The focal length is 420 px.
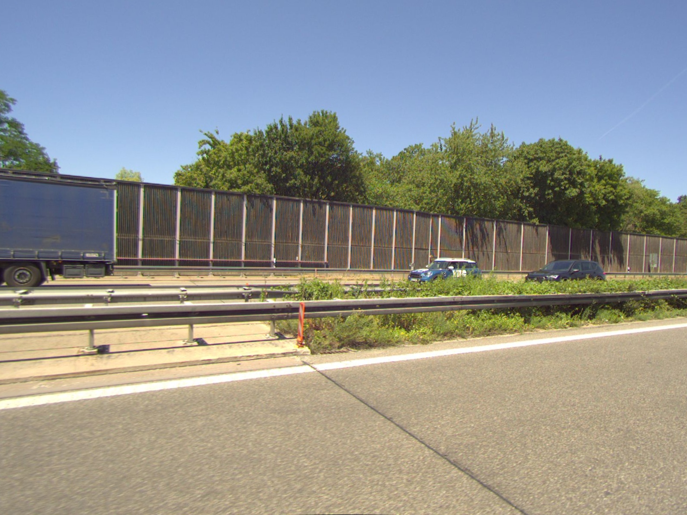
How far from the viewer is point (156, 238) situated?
694 inches

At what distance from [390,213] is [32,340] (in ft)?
93.3

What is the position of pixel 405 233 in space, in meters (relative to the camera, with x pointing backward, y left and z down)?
(-33.98, -5.04, -1.84)

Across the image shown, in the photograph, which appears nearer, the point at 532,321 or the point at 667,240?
the point at 532,321

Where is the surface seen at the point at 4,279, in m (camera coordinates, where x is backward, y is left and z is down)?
(-15.25, 12.16, 0.77)

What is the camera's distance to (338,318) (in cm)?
732

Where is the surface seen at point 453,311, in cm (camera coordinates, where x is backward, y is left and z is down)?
(-945, -246, 117)

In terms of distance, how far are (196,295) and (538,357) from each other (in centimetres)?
671

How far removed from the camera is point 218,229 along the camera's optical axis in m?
26.7

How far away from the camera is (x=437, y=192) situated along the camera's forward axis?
123ft

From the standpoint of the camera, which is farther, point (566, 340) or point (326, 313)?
point (566, 340)

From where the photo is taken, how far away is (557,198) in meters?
44.8

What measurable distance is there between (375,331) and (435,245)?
30119 mm

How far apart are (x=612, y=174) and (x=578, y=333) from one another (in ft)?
156

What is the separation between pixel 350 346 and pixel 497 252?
121ft

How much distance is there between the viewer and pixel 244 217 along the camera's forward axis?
2745cm

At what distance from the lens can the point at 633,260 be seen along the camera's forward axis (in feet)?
175

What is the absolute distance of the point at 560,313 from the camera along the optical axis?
10863 mm

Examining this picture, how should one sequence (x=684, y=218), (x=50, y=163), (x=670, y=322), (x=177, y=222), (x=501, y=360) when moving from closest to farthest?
(x=501, y=360) → (x=670, y=322) → (x=177, y=222) → (x=50, y=163) → (x=684, y=218)

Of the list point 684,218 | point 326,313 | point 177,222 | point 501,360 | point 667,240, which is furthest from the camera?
point 684,218

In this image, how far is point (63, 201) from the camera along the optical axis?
16.1 metres

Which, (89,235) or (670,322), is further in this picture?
(89,235)

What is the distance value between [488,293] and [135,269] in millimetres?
14165
